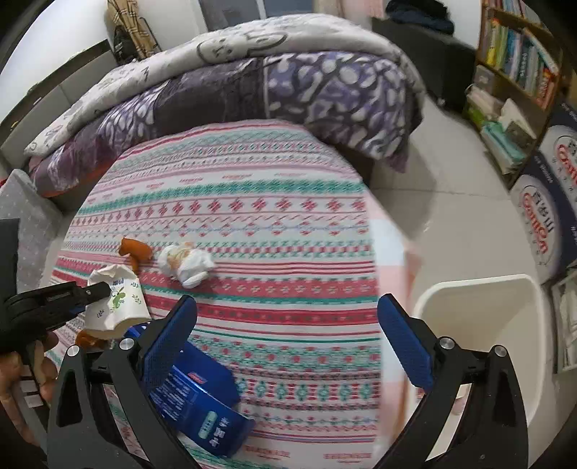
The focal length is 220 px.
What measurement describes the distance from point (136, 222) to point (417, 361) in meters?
0.361

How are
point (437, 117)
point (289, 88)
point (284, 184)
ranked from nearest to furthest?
point (284, 184) < point (289, 88) < point (437, 117)

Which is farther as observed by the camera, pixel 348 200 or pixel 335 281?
pixel 348 200

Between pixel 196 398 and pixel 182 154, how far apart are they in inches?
14.31

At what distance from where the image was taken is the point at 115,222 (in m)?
0.294

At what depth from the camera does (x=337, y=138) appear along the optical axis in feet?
1.298

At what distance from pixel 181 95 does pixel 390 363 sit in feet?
1.834

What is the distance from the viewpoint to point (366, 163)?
50.1 centimetres

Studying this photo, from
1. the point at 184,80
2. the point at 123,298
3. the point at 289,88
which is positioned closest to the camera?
the point at 123,298

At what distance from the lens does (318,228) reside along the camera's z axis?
9.34 inches

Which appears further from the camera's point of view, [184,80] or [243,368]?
[184,80]

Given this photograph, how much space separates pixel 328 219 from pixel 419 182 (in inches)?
20.27

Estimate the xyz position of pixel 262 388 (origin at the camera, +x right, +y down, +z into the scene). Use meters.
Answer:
(-0.023, 0.135, 0.163)

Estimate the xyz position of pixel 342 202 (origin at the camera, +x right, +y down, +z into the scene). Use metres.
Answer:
(0.063, -0.039, 0.253)

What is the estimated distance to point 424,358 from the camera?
5.8 cm

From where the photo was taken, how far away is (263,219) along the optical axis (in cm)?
24.9

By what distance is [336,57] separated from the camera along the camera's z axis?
314mm

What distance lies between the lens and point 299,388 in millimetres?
159

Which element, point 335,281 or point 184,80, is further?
point 184,80

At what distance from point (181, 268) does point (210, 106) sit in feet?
1.132

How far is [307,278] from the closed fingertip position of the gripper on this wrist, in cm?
8.1

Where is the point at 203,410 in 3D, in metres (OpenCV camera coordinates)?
(-0.067, 0.138, 0.126)

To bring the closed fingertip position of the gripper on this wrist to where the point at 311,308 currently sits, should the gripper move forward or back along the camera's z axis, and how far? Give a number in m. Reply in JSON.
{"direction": "forward", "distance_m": 0.064}

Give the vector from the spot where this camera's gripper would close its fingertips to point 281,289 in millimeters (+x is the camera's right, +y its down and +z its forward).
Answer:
(-8, 14, 79)

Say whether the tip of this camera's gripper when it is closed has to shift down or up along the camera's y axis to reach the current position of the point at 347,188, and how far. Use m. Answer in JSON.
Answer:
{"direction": "up", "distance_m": 0.093}

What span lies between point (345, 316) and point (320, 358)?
0.044m

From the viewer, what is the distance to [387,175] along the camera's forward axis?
612 millimetres
